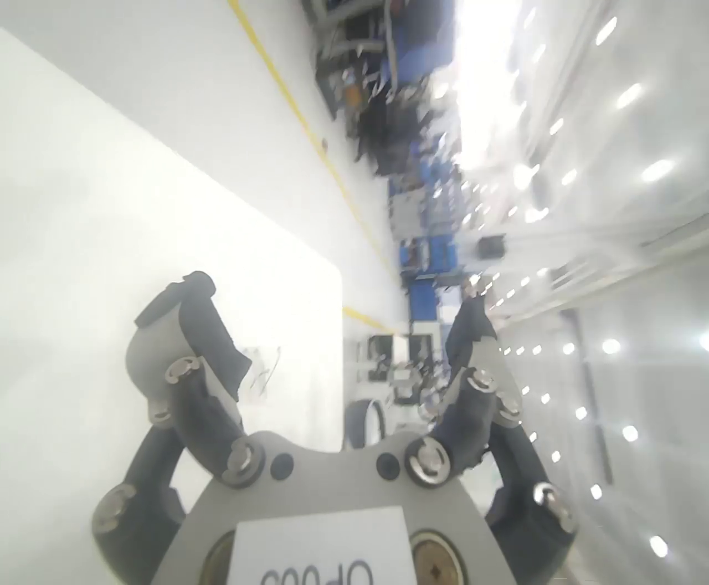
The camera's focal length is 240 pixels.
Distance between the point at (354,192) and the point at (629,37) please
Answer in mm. I get 4478 mm.
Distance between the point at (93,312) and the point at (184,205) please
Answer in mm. I get 176 mm.
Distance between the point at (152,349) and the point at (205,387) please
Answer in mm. I get 25 mm.
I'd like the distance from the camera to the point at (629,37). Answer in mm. Somewhere near 3485 mm.
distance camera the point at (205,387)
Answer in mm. Close to 76 mm.
